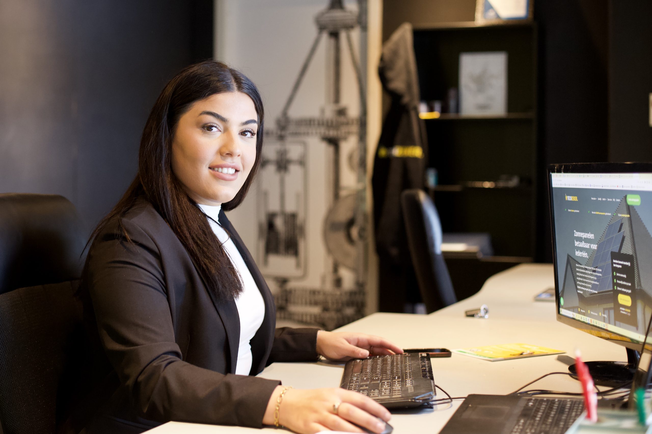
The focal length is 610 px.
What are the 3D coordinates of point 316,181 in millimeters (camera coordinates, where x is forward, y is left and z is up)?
(5062, 75, 292)

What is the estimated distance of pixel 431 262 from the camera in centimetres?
263

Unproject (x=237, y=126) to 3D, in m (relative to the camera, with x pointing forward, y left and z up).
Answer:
(1.51, 0.22, 0.22)

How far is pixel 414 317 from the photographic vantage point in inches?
82.0

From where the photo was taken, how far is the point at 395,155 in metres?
4.41

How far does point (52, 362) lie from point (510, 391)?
3.28 feet

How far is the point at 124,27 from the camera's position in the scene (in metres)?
3.76

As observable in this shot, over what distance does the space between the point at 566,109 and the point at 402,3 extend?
1.50 meters

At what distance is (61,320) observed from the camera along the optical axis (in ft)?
4.69

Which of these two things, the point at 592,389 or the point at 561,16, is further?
the point at 561,16

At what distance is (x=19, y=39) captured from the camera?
286cm

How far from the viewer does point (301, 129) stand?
5.10 m

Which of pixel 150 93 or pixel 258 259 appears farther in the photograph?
pixel 258 259

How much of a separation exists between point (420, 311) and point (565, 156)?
1.58 m

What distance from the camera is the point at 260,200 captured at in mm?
5211

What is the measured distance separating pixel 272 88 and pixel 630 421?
15.4 feet

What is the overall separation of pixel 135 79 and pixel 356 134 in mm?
1832

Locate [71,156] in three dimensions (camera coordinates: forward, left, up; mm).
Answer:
(3262, 1359, 324)

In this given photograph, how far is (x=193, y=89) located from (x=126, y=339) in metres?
0.63

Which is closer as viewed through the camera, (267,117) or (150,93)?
(150,93)

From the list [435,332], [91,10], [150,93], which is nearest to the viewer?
[435,332]

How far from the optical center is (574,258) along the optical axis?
139cm

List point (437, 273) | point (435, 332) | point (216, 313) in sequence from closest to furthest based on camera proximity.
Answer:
1. point (216, 313)
2. point (435, 332)
3. point (437, 273)
